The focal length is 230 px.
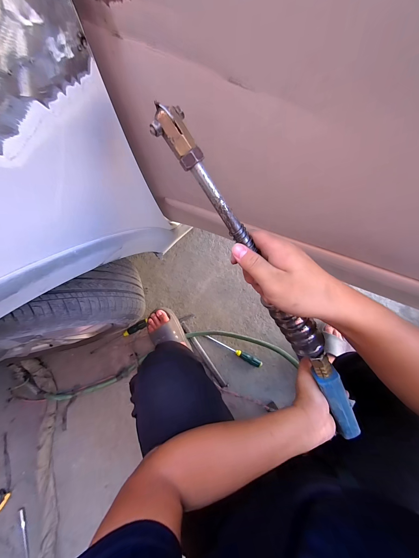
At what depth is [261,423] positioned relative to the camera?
0.35 metres

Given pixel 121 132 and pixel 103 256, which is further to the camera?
pixel 103 256

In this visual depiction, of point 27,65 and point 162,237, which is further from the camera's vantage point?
point 162,237

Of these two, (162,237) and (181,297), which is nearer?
(162,237)

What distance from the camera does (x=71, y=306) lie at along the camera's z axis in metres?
0.43

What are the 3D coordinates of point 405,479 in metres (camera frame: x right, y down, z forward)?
(0.336, 0.343, 0.402)

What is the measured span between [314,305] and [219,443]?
259 millimetres

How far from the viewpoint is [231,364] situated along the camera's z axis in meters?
0.89

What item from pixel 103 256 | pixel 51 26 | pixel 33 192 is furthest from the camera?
pixel 103 256

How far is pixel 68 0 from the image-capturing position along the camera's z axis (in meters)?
0.16

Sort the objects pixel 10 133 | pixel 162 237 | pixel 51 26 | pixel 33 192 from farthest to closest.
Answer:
1. pixel 162 237
2. pixel 33 192
3. pixel 10 133
4. pixel 51 26

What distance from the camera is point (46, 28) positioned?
0.548ft

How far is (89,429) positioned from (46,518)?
257 millimetres

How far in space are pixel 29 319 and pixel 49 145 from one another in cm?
30.4

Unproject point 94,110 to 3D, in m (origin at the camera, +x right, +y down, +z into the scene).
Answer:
(-0.121, -0.178, 0.231)

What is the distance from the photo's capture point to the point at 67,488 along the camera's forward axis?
31.20 inches

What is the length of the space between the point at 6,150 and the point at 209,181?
191mm

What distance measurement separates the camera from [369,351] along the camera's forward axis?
26.1 centimetres

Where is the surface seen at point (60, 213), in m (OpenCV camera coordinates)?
(-0.194, -0.086, 0.292)

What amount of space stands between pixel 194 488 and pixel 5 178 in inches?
16.74

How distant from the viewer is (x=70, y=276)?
0.36 metres

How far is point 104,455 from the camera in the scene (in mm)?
825

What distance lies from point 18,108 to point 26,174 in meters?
0.06
